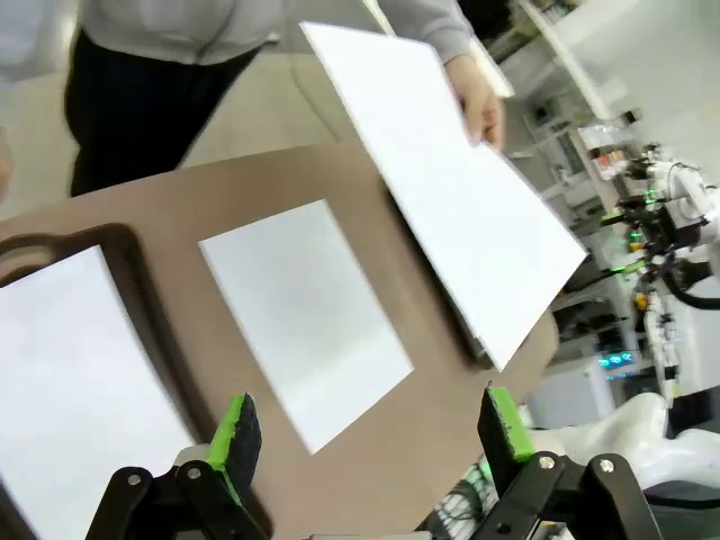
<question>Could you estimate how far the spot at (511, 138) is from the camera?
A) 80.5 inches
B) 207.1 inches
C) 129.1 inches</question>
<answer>C</answer>
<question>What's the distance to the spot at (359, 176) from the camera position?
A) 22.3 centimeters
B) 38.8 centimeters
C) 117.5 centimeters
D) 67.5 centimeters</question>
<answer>D</answer>
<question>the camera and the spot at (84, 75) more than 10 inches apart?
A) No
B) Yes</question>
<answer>B</answer>
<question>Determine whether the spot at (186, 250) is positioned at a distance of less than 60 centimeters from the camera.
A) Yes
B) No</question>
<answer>A</answer>
